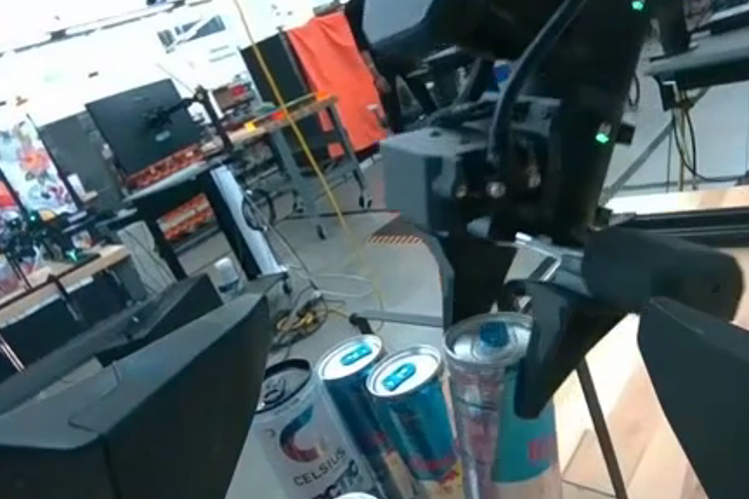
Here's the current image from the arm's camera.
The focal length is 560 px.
the can at (507, 442) lateral side relative to the gripper - Right
the can at (507, 442) ahead of fingertips along the gripper's pointing direction - 12.7 cm
the can at (507, 442) height off gripper centerline, wrist view - 14.2 cm down
